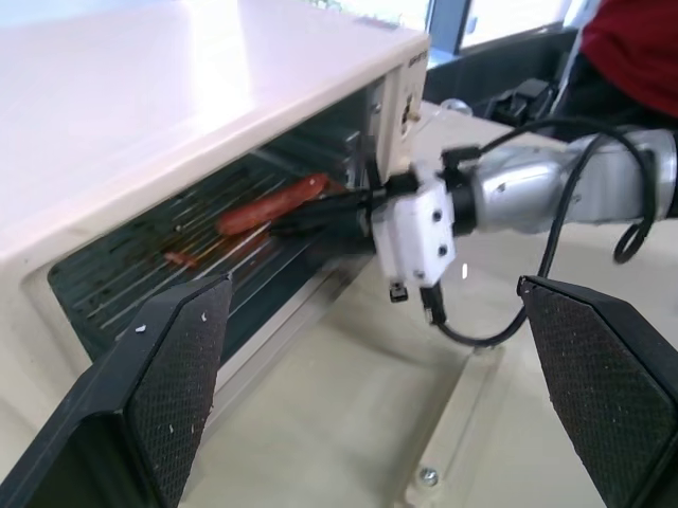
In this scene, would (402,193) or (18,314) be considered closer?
(18,314)

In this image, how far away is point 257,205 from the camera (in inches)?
11.97

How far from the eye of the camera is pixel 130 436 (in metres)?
0.058

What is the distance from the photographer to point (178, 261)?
0.282 m

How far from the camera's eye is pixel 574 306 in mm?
81

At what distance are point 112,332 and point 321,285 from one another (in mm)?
156

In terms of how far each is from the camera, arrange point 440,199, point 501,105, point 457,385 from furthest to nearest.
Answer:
point 501,105 > point 457,385 > point 440,199

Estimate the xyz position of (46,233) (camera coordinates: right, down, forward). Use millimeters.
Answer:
(-89, -7, 125)

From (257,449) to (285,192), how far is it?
0.181 meters

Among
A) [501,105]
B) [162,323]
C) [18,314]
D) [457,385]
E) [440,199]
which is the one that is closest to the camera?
[162,323]

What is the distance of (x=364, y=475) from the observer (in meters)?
0.250

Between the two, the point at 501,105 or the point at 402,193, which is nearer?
the point at 402,193

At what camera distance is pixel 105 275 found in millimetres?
273

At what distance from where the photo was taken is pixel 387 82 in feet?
0.948

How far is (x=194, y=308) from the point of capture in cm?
8.1

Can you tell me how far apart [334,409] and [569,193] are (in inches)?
7.98

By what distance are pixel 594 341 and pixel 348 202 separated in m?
0.216

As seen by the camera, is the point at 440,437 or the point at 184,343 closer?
the point at 184,343

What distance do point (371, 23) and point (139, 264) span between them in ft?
0.800

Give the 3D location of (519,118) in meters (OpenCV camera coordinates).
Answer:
(0.454, -0.352, 1.050)

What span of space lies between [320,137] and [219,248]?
122 millimetres

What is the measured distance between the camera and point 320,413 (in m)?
0.279

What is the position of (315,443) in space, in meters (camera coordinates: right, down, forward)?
(-0.016, 0.119, 0.263)
